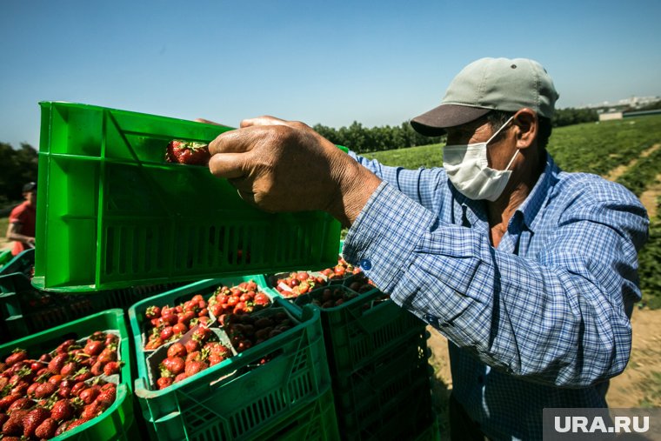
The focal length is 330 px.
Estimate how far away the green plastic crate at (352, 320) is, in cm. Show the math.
Endpoints: (293, 300), (426, 358)
Physical span: about 31.2 cm
Apparent span = sqrt((426 - 293)^2 + (358 - 300)^2) = 145 px
Depth = focal length * physical span / apparent span = 330 * 31.2 / 145 = 71.0 cm
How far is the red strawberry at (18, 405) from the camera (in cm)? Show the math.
Endpoints: (6, 410), (35, 403)
Physical span: about 5.6 cm
Apparent span = sqrt((35 - 6)^2 + (410 - 403)^2) = 30 px
Depth = focal length * physical span / apparent span = 330 * 5.6 / 30 = 61.6 cm
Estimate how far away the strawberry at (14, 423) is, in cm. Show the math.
Endpoints: (17, 410), (17, 440)
Physical span: about 5.4 cm
Apparent span = 440 - 410 = 30 px
Depth = focal length * physical span / apparent span = 330 * 5.4 / 30 = 59.4 cm
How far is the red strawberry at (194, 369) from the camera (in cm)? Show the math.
Endpoints: (185, 374), (207, 363)
Physical span: about 4.7 cm
Apparent span = sqrt((207 - 185)^2 + (374 - 363)^2) = 25 px
Depth = focal length * physical span / apparent span = 330 * 4.7 / 25 = 62.0 cm
